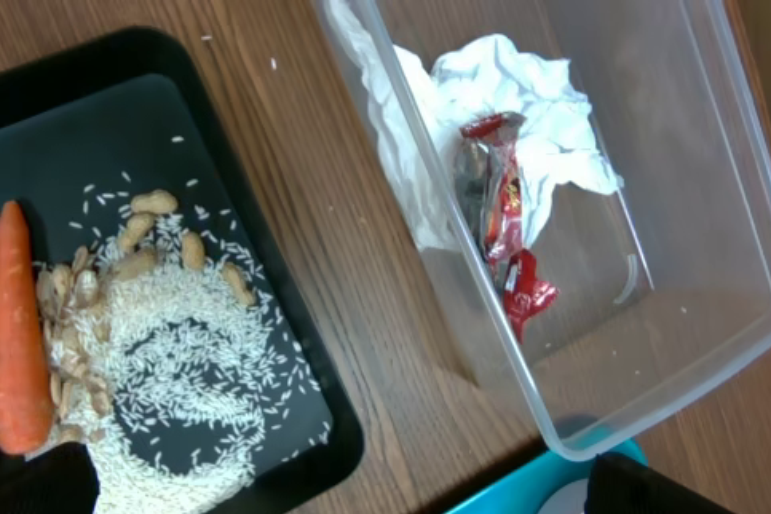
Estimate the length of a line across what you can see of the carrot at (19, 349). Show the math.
True size ≈ 13.1 cm
Endpoints: (19, 209), (19, 454)
Size in the image = 454 - 209 = 245 px
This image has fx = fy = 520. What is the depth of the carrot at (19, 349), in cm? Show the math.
Depth = focal length × true size / size in the image = 520 × 13.1 / 245 = 27.8 cm
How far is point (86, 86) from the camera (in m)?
0.286
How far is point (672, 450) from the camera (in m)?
0.408
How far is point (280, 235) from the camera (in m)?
0.327
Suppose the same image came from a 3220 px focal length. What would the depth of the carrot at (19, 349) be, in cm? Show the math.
Depth = focal length × true size / size in the image = 3220 × 13.1 / 245 = 172.2 cm
